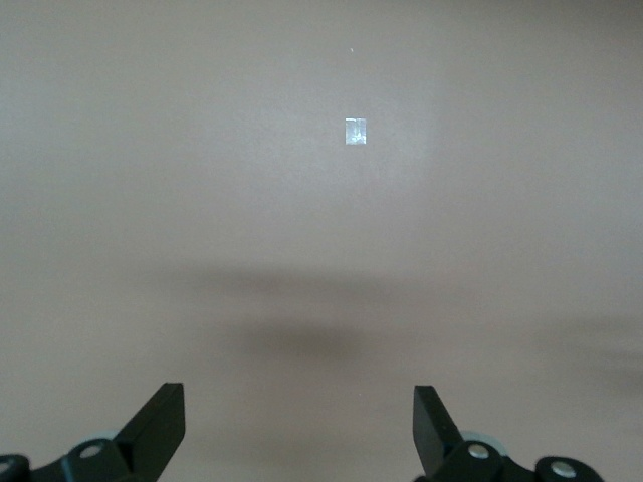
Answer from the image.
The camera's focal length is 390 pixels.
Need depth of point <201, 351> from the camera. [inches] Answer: about 19.4 in
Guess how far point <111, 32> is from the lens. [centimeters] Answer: about 44.6 cm
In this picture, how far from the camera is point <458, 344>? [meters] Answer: about 0.498 m
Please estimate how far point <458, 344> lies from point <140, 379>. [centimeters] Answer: about 41.1 cm
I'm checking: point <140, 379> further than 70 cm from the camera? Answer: nope
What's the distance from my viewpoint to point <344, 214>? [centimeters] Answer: about 47.6 cm
